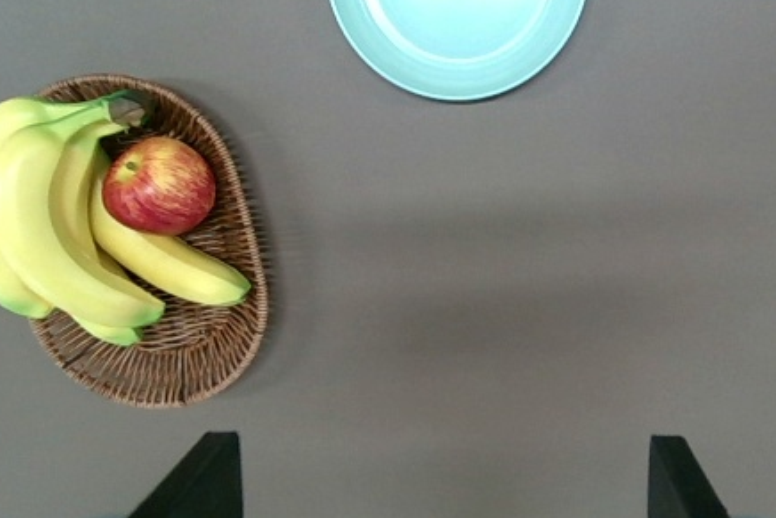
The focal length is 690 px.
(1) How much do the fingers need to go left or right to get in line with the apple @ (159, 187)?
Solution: 238 millimeters to the left
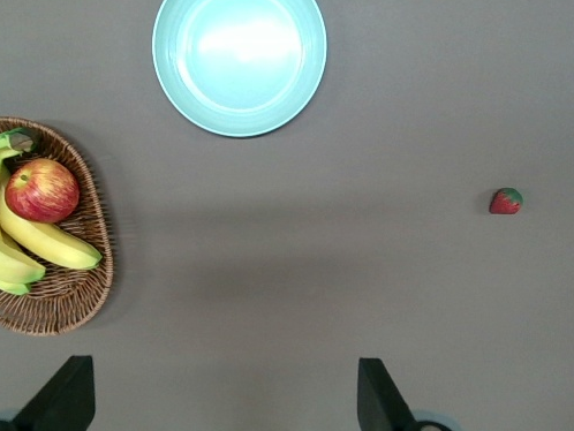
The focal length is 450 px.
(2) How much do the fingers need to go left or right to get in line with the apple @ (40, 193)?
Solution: 234 millimeters to the left
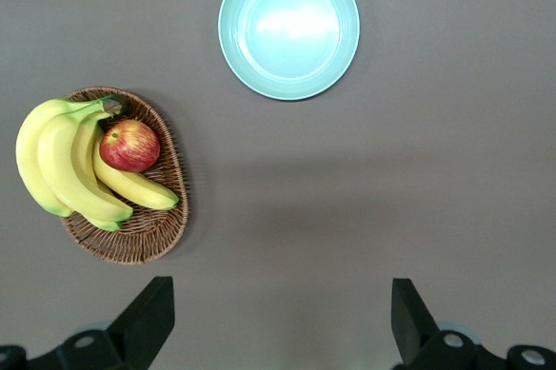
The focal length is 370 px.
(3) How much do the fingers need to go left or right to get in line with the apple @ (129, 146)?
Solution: 238 millimeters to the left
